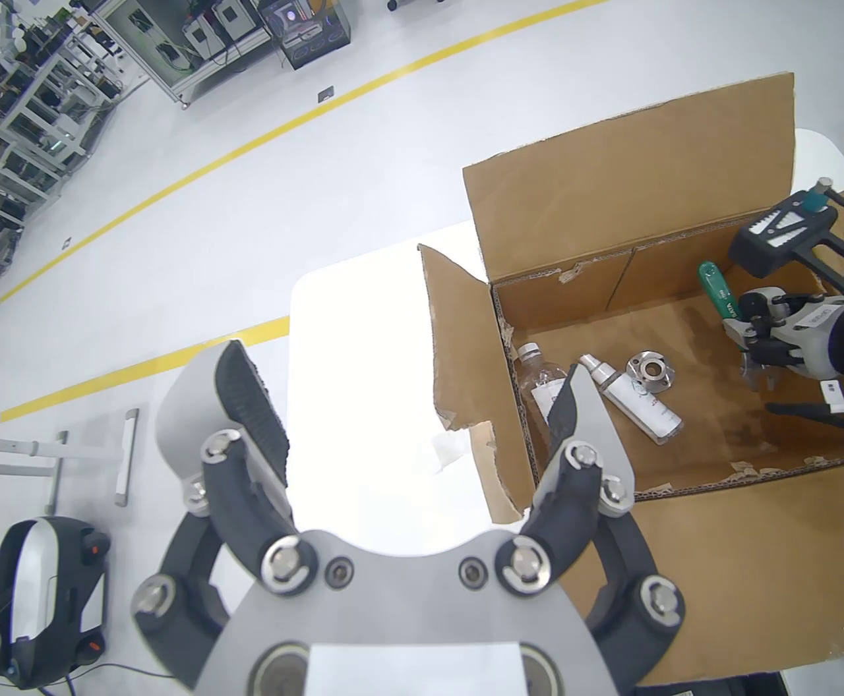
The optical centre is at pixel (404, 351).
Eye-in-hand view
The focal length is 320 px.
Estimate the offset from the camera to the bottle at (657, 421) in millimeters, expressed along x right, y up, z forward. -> (295, -83, 366)
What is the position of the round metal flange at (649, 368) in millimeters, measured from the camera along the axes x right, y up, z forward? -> (318, -22, 411)
